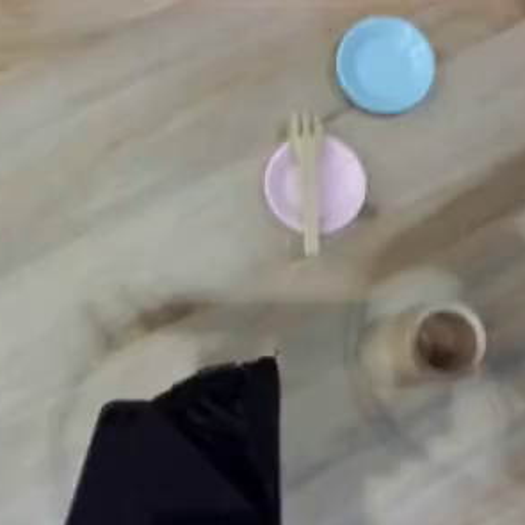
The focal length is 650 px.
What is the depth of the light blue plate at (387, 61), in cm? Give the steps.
True size ≈ 7.8 cm
Edges: (337, 64), (435, 64)
Apparent size = 435 - 337 = 98 px
Distance from the camera = focal length · true size / apparent size = 650 · 7.8 / 98 = 51.7 cm
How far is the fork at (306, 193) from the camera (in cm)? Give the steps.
True size ≈ 11.5 cm
Edges: (306, 113), (306, 253)
Apparent size = 253 - 113 = 140 px
Distance from the camera = focal length · true size / apparent size = 650 · 11.5 / 140 = 53.4 cm
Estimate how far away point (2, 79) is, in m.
0.496
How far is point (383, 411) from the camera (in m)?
0.504
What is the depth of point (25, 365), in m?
0.484
